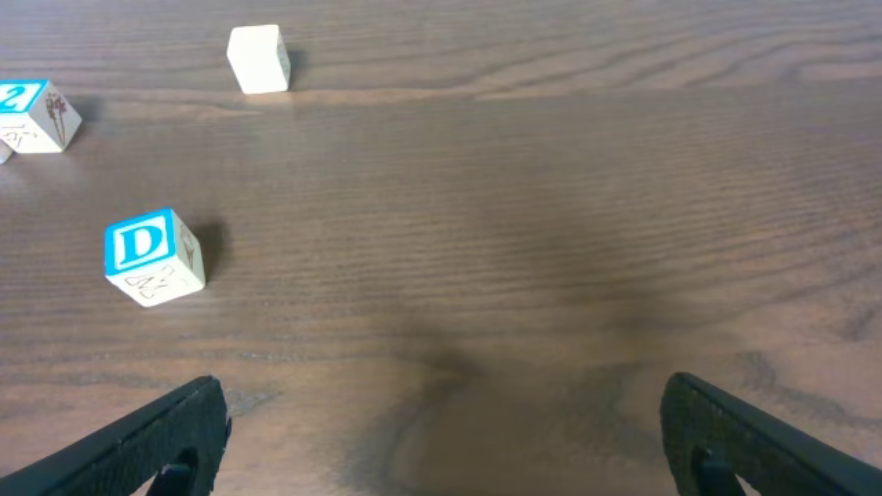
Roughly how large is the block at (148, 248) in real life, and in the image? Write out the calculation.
True size ~ 4.1 cm
Endpoints: (139, 217), (165, 301)
Size in pixels = sqrt((165 - 139)**2 + (301 - 217)**2) = 88 px
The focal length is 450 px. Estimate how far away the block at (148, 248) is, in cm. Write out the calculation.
Distance from the camera = focal length * true size / size in pixels = 450 * 4.1 / 88 = 21.0 cm
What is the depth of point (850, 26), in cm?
33.4
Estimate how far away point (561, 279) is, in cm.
21.9
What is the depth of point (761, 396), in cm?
18.8
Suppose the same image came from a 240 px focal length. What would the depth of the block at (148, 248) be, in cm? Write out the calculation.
Distance from the camera = focal length * true size / size in pixels = 240 * 4.1 / 88 = 11.2 cm
